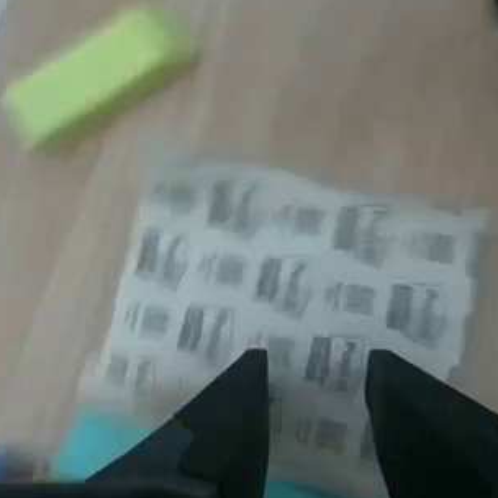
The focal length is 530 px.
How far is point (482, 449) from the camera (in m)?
0.065
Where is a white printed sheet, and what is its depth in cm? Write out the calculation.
Position in the image: (298, 269)
Edge pixels: (126, 261), (451, 368)
Span in pixels = √((451 - 126)² + (368 - 261)²) = 342 px
Real span ≈ 7.9 cm
Distance = focal length · real span / span in pixels = 530 · 7.9 / 342 = 12.2 cm
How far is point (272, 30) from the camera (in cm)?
13.9
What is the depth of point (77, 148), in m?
0.139
